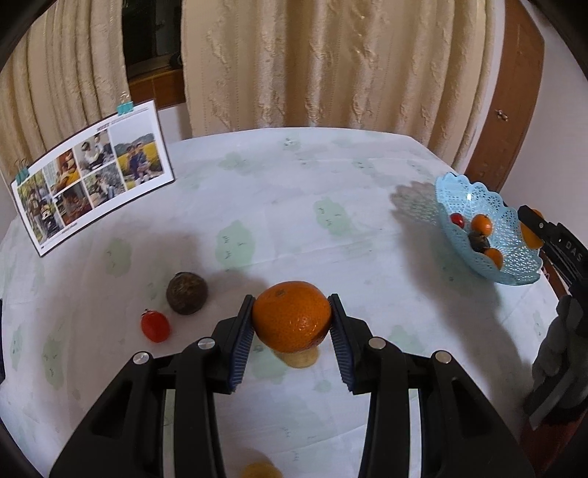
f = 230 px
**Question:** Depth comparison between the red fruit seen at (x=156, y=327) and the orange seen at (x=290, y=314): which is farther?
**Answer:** The red fruit.

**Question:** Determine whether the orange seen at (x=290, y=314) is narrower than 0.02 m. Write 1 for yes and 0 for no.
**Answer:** 0

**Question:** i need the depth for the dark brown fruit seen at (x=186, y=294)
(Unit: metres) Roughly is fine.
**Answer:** 0.18 m.

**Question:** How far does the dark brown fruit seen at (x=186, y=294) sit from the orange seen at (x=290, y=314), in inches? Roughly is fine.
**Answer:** 5 in.

